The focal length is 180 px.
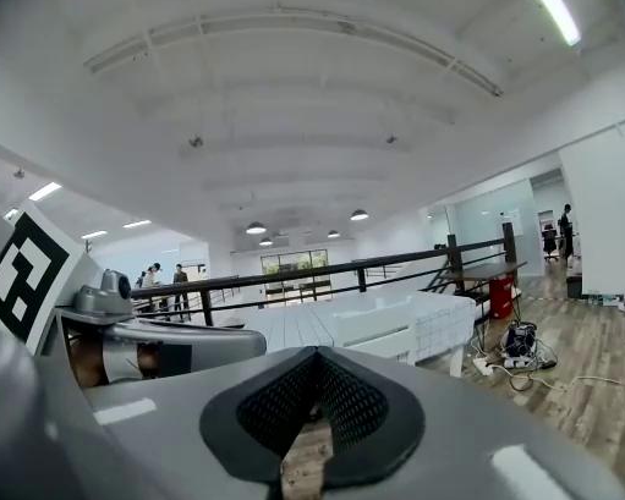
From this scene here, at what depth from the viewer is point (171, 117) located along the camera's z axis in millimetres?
1973

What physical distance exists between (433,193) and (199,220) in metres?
5.855

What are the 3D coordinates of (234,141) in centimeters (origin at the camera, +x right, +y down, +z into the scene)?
(-141.5, -196.4, 293.8)

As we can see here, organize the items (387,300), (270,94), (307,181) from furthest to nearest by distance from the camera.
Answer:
(307,181), (270,94), (387,300)

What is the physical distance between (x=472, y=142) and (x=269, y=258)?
6.582 metres

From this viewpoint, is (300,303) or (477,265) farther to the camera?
(477,265)

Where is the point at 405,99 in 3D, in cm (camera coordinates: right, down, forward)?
(155.3, -256.9, 243.2)

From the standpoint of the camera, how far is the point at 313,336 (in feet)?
2.327

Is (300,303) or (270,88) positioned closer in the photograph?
(300,303)

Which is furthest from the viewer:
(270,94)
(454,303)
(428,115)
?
(428,115)

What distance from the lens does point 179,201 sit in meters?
3.641

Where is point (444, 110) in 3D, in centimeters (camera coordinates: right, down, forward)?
(246.6, -266.1, 254.8)

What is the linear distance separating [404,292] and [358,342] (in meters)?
0.761

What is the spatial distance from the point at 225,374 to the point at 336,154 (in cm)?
445.1

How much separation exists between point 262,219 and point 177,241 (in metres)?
2.751

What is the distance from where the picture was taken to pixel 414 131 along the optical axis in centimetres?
322.7

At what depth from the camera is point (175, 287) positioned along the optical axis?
1.346 m

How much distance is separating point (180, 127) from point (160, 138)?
407 mm

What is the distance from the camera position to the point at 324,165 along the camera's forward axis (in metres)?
4.223

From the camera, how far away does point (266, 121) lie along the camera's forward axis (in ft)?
8.892

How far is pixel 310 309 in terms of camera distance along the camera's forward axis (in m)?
1.174

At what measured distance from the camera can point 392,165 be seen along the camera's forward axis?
4.505m
